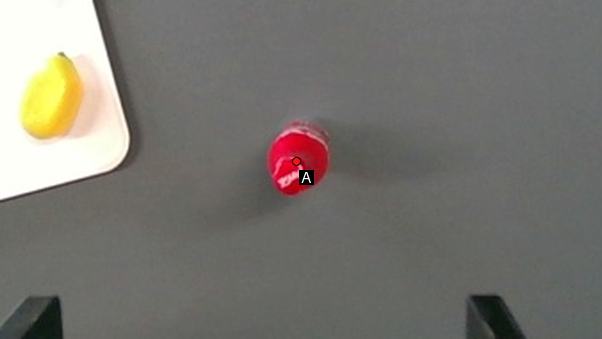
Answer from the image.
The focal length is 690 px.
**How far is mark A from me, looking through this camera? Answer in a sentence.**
Seen from the camera, mark A lies at a depth of 0.531 m.

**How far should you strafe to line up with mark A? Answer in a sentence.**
The arm's lateral step to align the jaws with mark A is 0.005 m to the right.

